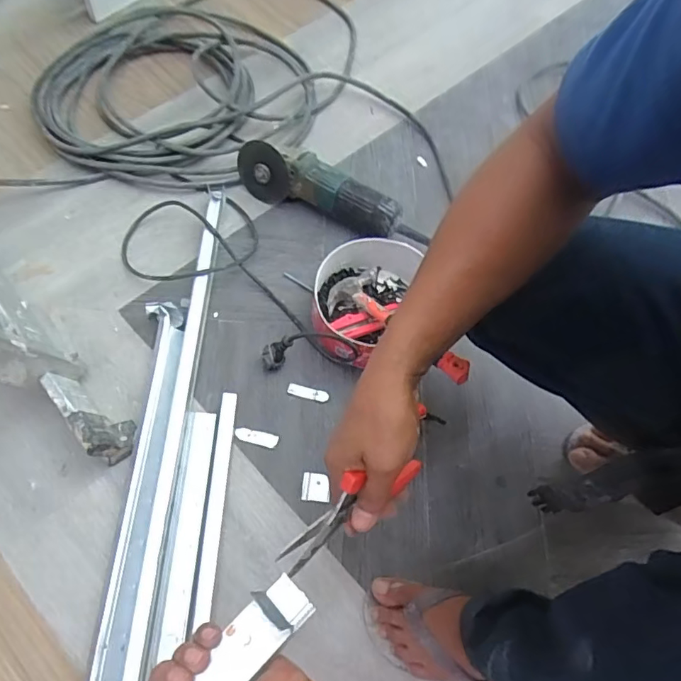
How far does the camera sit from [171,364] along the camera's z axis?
2.271ft

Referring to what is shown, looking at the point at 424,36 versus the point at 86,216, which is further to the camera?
the point at 424,36

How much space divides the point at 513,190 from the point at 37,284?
67.2 cm

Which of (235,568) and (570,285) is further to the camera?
(235,568)

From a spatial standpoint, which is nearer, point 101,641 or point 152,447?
point 101,641

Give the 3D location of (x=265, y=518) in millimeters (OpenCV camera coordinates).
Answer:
(-98, 231, 633)

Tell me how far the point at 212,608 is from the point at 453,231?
19.16 inches

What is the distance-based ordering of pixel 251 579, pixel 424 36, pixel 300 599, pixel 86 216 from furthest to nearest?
pixel 424 36, pixel 86 216, pixel 251 579, pixel 300 599

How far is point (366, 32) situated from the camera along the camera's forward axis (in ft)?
3.684

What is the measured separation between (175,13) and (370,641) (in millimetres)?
1125

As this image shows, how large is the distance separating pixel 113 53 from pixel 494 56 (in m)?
0.743

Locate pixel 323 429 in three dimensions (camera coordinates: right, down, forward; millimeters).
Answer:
(-25, 125, 697)

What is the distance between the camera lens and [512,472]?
0.698m

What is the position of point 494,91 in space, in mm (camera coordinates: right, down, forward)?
(290, -468, 1054)

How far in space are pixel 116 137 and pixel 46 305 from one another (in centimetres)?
30.1

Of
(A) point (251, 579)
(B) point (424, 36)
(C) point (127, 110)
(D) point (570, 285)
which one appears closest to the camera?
(D) point (570, 285)

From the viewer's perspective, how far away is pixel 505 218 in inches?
16.29

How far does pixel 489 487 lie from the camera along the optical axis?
0.684m

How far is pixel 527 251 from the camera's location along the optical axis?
0.425 meters

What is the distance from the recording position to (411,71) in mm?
1089

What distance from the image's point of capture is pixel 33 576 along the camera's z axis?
0.571 metres

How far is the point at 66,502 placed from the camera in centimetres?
61.4

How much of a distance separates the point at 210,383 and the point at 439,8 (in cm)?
96.7
